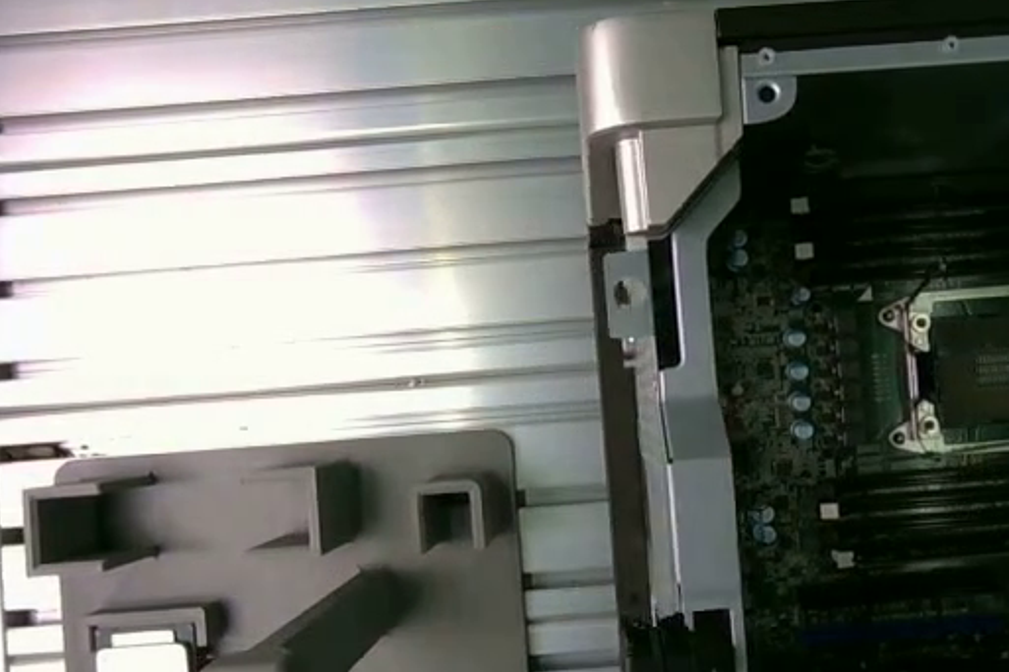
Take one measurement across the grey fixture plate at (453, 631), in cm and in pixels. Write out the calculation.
Actual span ~ 21.8 cm
Edge pixels: (64, 656), (523, 622)
Span in pixels = sqrt((523 - 64)**2 + (656 - 622)**2) = 460 px
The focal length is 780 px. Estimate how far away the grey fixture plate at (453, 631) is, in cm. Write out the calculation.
Depth = focal length * actual span / span in pixels = 780 * 21.8 / 460 = 37.0 cm
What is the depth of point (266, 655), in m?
0.238
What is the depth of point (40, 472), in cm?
37.2
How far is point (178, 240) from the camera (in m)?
0.374
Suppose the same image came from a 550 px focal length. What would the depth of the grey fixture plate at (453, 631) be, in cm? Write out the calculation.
Depth = focal length * actual span / span in pixels = 550 * 21.8 / 460 = 26.1 cm
